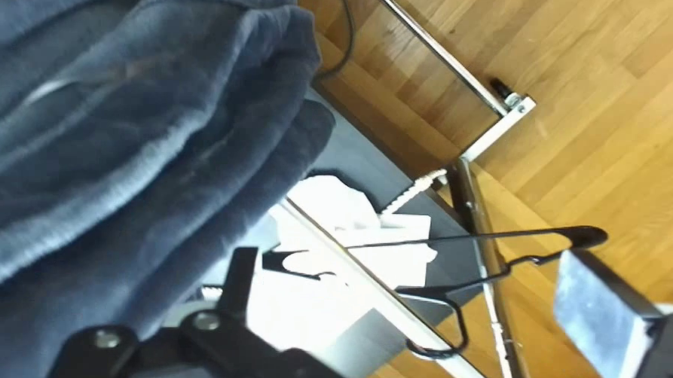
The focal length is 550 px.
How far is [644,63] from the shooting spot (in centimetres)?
121.0

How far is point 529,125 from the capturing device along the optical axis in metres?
1.278

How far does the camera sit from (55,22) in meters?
0.346

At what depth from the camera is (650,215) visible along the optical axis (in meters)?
1.337

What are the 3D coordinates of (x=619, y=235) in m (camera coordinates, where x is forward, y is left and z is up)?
(1.361, -0.674, -0.112)

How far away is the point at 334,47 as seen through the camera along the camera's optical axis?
1.242 meters

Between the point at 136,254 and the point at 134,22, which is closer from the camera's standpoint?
the point at 136,254

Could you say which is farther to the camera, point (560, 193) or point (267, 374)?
point (560, 193)

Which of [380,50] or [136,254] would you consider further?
[380,50]

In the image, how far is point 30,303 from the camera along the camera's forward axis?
0.220 meters

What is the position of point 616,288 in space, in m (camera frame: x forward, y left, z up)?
(0.135, -0.066, -0.024)

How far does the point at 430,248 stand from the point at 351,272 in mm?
478

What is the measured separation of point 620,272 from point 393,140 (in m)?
0.656

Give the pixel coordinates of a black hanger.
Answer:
(432, 352)

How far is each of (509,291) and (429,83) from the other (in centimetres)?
58.6

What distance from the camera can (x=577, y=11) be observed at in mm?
1181

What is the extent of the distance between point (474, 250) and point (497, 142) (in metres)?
0.474

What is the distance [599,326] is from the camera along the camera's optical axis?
5.52 inches
